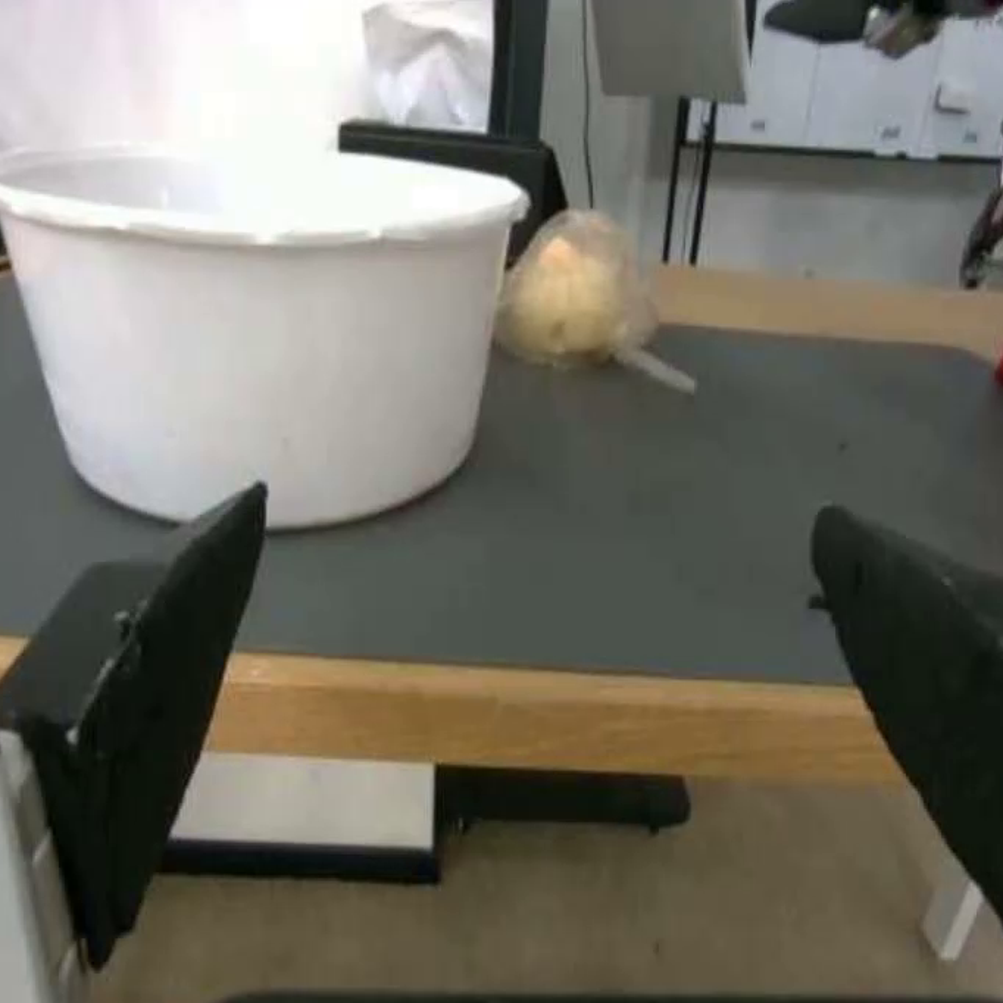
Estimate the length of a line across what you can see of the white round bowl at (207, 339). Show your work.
Real size ≈ 18.8 cm
Opposite edges: (33, 337), (491, 343)
Size in pixels = √((491 - 33)² + (343 - 337)²) = 458 px
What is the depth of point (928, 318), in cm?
69.3
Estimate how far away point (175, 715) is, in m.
0.097
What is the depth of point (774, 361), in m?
0.536
